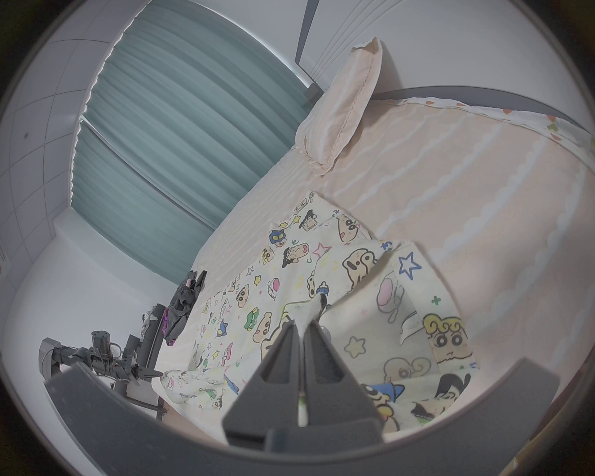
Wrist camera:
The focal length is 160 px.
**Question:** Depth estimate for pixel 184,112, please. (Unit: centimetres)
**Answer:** From the viewpoint of this photo, pixel 184,112 is 104.9 cm away.

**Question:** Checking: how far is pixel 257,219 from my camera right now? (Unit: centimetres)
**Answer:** Pixel 257,219 lies at roughly 62.4 cm from the camera.

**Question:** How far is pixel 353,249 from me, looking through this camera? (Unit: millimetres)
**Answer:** The distance from the camera to pixel 353,249 is 182 mm.

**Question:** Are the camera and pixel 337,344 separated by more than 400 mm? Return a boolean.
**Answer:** False

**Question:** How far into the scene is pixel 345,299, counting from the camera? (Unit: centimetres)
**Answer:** The z-distance from the camera to pixel 345,299 is 18.3 cm.

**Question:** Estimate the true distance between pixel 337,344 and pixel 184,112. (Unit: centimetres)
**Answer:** The estimated distance from pixel 184,112 to pixel 337,344 is 190.4 cm.

